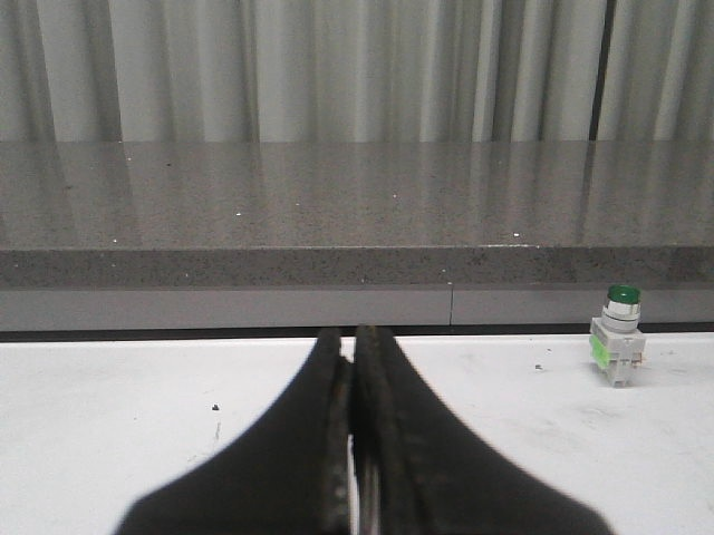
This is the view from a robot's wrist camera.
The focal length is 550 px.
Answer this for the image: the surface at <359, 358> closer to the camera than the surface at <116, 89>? Yes
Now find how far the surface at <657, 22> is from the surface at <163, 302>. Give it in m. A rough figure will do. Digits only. 1.04
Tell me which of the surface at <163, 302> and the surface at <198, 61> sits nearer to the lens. surface at <163, 302>
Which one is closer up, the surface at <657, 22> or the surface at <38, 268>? surface at <38, 268>
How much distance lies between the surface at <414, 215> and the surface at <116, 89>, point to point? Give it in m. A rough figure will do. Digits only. 0.78
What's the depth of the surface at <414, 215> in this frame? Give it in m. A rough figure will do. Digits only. 0.61
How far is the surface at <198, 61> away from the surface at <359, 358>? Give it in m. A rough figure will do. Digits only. 1.07
